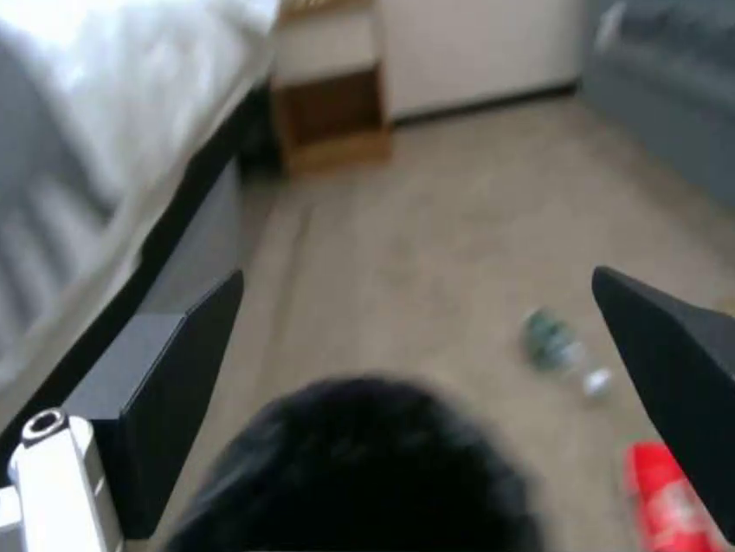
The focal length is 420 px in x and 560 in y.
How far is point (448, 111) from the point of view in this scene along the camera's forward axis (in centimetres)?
186.4

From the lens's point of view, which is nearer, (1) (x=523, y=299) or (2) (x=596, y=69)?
(1) (x=523, y=299)

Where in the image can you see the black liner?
[352, 467]

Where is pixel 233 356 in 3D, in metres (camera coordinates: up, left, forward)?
(-0.129, 0.287, 0.922)

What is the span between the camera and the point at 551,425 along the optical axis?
0.657 m

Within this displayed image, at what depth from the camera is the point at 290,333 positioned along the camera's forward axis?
37.20 inches

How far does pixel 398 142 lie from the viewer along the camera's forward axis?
1.755m

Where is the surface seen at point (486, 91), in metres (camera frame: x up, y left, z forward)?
(0.601, -0.520, 1.821)

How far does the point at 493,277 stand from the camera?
0.969 meters

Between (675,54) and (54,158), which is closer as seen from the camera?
(54,158)

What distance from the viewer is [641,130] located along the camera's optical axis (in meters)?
1.290

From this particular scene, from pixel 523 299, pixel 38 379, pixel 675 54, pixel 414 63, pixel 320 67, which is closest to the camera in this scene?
pixel 38 379

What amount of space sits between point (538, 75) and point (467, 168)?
0.640 metres

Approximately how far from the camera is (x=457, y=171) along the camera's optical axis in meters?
1.448

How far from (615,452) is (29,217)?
77.3 centimetres

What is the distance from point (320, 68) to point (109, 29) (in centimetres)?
87.4

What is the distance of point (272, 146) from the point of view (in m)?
1.824

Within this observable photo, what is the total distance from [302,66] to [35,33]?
1.003 metres
